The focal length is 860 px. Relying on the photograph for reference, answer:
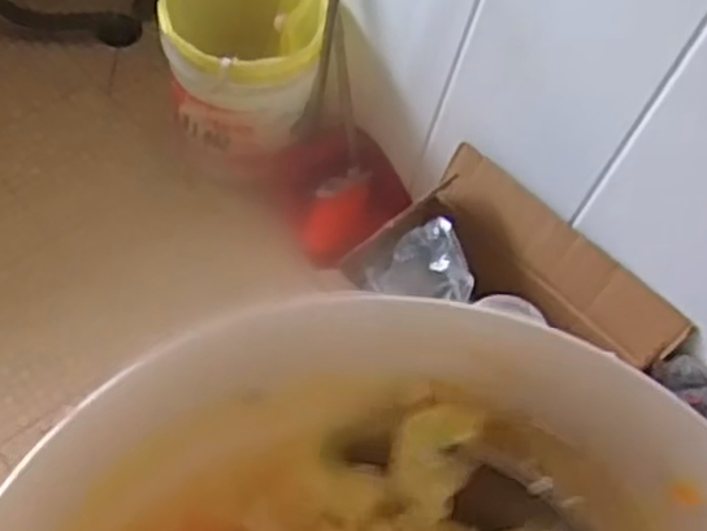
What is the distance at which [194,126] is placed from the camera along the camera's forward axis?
167.5 centimetres

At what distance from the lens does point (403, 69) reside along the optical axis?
5.358 ft

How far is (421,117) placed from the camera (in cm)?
167.0

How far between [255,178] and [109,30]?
1.908ft

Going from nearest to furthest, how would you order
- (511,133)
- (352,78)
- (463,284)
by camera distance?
(463,284)
(511,133)
(352,78)

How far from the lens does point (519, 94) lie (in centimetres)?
143.9

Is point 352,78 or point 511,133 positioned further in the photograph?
point 352,78

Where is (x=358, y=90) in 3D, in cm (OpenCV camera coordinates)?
(0.4, -32.6, 167.5)

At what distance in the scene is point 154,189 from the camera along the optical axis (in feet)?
5.627

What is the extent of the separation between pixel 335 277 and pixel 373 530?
52.95 inches

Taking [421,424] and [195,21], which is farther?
[195,21]

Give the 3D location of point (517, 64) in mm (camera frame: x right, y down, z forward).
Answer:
(249, -307, 1412)

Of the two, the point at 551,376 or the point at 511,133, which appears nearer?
the point at 551,376

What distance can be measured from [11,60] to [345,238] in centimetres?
88.9

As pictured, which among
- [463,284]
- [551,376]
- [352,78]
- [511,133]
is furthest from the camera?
[352,78]

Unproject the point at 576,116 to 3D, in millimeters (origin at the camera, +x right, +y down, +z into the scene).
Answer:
(333, -222, 1390)

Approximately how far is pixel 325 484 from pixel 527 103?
134.3 centimetres

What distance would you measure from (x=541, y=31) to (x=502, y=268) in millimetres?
462

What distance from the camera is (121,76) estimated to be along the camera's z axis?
1.906 meters

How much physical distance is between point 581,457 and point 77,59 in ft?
6.458

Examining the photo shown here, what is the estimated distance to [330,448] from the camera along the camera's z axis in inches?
6.33

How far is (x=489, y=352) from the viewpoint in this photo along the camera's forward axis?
14.0 cm

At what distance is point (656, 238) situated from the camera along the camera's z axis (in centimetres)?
141.5
